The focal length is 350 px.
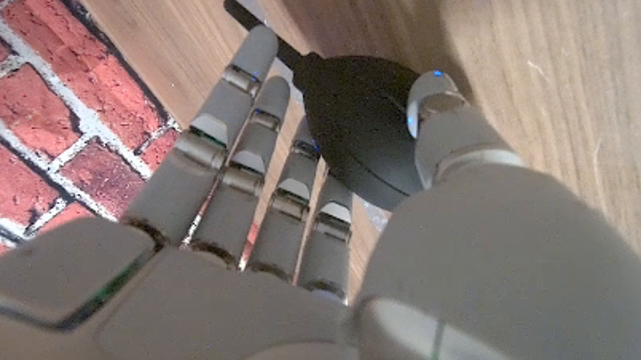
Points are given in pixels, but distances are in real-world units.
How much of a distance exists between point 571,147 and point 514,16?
5.8cm

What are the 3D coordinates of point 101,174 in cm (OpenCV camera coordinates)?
(-26.7, -0.6, 41.1)

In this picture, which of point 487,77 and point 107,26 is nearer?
point 487,77

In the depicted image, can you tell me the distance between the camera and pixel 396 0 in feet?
0.519

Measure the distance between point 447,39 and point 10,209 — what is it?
0.445 m

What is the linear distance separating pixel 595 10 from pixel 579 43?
1.1 centimetres

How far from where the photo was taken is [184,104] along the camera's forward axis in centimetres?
37.9

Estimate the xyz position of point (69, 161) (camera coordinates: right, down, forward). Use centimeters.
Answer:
(-28.7, -1.9, 38.3)

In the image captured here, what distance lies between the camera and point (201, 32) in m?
0.263

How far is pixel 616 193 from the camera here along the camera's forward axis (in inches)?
6.27

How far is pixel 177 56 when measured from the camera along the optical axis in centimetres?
31.1

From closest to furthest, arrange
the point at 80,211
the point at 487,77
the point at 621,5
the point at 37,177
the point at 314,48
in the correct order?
1. the point at 621,5
2. the point at 487,77
3. the point at 314,48
4. the point at 37,177
5. the point at 80,211

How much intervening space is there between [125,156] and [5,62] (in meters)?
0.143

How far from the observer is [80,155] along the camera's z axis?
389mm

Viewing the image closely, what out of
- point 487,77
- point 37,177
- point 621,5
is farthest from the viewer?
point 37,177

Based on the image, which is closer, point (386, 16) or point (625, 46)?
point (625, 46)

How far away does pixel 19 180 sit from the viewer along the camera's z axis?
1.167ft

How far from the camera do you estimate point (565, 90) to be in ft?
0.471

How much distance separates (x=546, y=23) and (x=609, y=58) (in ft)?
0.075

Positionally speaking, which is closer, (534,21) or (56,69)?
(534,21)

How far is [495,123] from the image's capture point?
6.71 inches

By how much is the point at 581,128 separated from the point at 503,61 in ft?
0.129

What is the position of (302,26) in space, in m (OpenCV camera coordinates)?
(-0.011, -0.079, 0.200)
